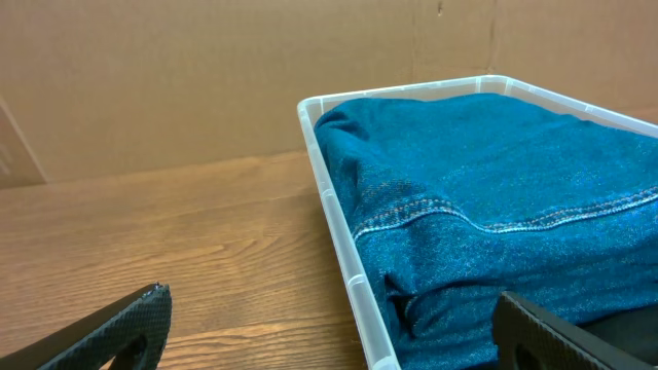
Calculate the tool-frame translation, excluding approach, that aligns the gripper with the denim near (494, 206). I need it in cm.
10 right; 3 down
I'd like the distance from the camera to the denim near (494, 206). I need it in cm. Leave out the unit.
21
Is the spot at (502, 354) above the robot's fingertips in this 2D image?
no
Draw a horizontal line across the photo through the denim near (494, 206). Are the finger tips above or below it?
below
